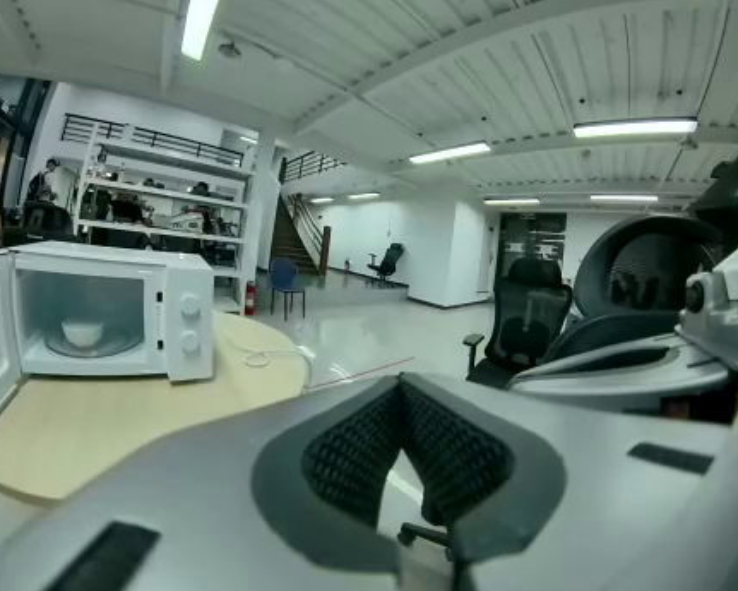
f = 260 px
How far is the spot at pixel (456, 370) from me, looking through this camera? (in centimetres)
270.1 cm
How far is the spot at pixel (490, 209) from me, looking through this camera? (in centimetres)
505.7 cm
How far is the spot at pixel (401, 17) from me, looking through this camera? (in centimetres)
128.6 cm
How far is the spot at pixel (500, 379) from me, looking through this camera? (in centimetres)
145.2 cm
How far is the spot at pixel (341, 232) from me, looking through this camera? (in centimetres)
637.6 cm
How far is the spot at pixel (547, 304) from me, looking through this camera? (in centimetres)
147.9 cm
